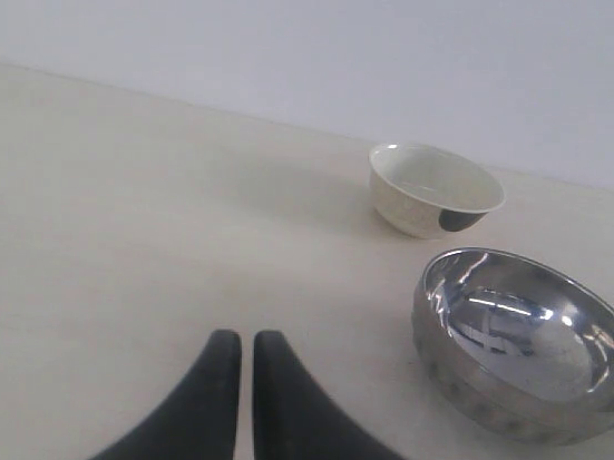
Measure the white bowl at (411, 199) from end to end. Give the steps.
Real size: about 11.5 cm
Opposite edges: (371, 191), (503, 191)
Size in pixels = 503 - 371 = 132 px
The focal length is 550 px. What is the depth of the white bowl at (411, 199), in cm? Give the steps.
Depth = focal length * real size / size in pixels = 550 * 11.5 / 132 = 47.9 cm
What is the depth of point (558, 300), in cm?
39.0
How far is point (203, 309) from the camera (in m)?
0.38
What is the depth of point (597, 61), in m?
0.59
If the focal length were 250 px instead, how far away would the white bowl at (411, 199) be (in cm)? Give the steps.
Depth = focal length * real size / size in pixels = 250 * 11.5 / 132 = 21.8 cm
